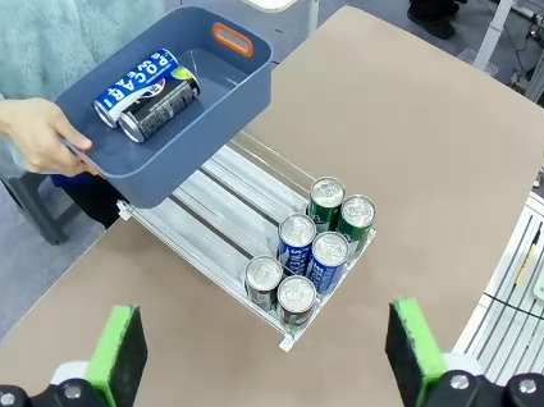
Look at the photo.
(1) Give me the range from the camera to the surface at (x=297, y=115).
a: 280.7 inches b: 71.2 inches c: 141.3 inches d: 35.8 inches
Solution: d: 35.8 inches
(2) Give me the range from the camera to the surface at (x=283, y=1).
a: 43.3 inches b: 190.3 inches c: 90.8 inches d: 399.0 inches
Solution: a: 43.3 inches
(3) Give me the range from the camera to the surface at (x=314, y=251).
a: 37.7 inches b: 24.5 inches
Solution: b: 24.5 inches
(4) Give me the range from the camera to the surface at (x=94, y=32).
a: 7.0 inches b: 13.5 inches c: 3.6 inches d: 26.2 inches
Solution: d: 26.2 inches
